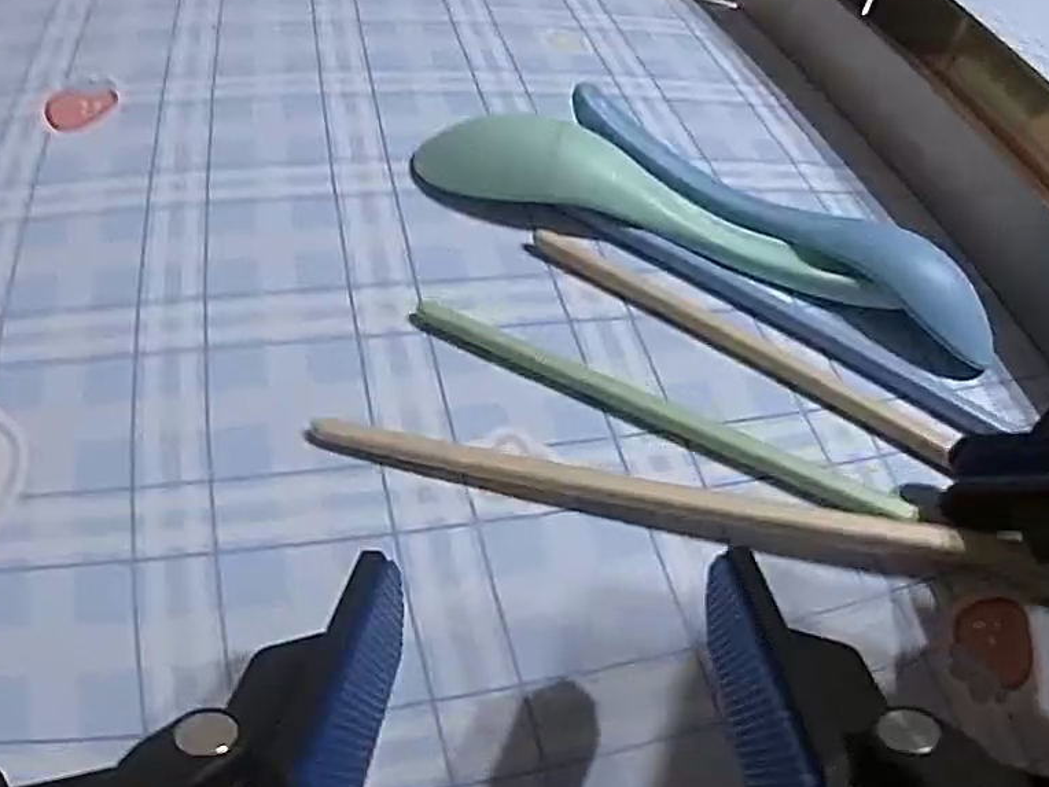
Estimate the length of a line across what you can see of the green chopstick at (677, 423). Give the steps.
Physical size ≈ 12.6 cm
Endpoints: (414, 312), (904, 520)
Size in pixels = sqrt((904 - 414)^2 + (520 - 312)^2) = 532 px
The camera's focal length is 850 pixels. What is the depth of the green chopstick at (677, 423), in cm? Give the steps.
Depth = focal length * physical size / size in pixels = 850 * 12.6 / 532 = 20.1 cm
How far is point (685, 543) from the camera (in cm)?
17.1
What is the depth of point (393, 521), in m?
0.161
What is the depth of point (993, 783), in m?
0.067
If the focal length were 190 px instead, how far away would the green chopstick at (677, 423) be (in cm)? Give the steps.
Depth = focal length * physical size / size in pixels = 190 * 12.6 / 532 = 4.5 cm
